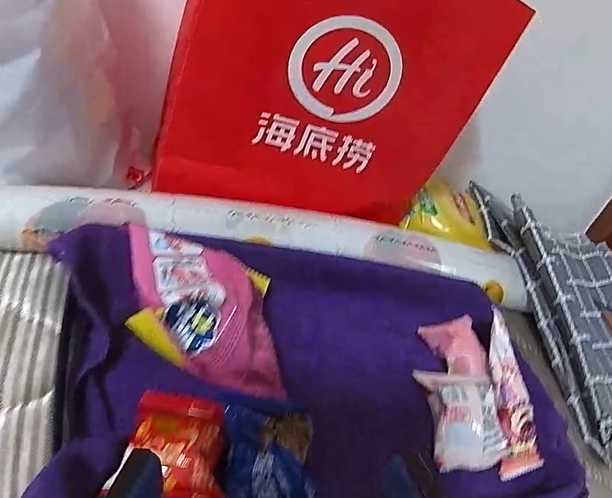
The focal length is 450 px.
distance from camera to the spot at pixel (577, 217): 25.6 inches.
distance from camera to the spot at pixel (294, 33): 11.3 inches.
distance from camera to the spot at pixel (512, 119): 19.8 inches.
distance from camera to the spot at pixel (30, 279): 10.0 inches.
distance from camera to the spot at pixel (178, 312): 8.0 inches.
